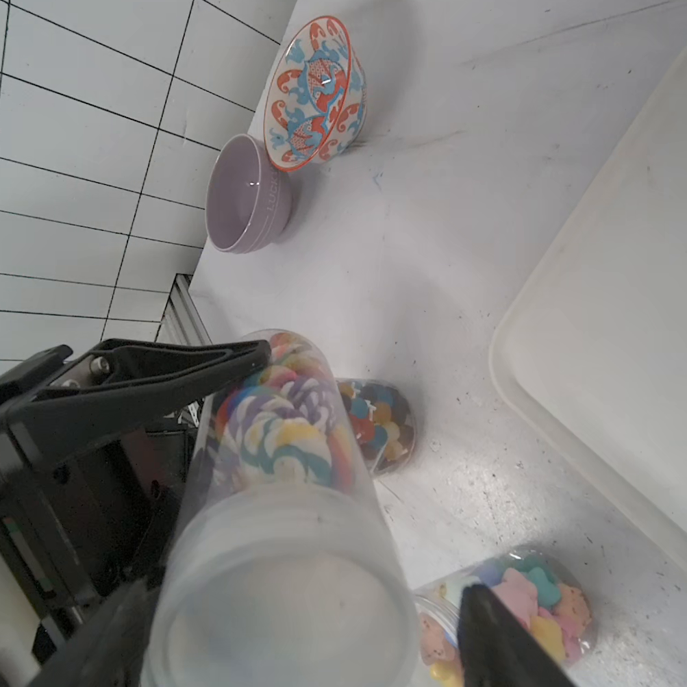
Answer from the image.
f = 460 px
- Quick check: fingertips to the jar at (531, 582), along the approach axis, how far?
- about 0.108 m
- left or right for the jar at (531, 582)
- right
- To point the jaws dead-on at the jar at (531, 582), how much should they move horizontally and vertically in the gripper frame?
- right by 0.124 m and down by 0.129 m
